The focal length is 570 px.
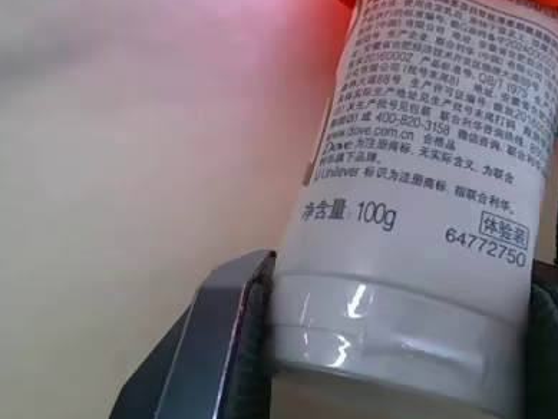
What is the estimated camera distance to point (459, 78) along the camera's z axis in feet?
0.289

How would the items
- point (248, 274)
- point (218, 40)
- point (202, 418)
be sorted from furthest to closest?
point (218, 40), point (248, 274), point (202, 418)

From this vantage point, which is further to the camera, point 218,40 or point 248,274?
point 218,40

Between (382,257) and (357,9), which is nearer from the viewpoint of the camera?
(382,257)

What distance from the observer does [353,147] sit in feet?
0.286

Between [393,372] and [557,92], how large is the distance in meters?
0.061

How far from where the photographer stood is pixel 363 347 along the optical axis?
7.0 cm

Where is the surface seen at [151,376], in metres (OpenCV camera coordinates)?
(-0.015, 0.020, 0.067)

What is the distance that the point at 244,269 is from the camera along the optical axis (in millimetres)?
87

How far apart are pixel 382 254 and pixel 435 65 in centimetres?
3.4

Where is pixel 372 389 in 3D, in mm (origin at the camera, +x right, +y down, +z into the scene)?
(12, 24, 72)

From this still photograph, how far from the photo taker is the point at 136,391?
66 millimetres

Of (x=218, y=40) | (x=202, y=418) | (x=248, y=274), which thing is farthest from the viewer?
(x=218, y=40)

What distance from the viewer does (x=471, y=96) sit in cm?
8.7

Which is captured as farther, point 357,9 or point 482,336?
point 357,9

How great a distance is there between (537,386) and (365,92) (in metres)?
0.051

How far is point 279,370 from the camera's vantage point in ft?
0.254

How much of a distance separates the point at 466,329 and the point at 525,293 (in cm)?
1.3

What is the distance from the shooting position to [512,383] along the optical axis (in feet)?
0.237

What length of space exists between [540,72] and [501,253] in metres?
0.036

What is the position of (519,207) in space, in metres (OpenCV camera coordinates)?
(0.036, 0.000, 0.081)

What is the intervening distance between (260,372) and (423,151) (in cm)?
4.0

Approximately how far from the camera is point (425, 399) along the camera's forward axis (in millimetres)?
70
